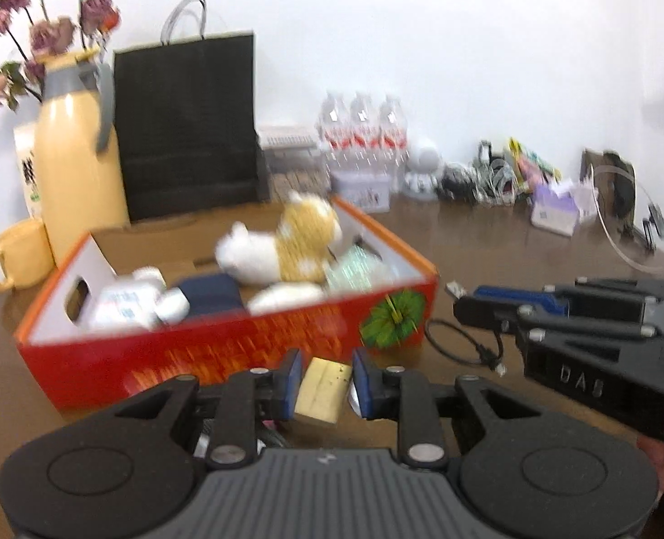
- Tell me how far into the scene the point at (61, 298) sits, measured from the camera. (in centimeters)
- 23.3 centimeters.
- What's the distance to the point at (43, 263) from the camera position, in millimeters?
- 367 millimeters.
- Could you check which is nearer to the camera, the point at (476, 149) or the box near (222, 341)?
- The box near (222, 341).
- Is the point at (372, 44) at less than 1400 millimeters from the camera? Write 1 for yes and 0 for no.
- 1
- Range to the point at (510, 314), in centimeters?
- 16.7 centimeters.
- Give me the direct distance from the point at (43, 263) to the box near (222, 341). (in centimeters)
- 39.2 centimeters.
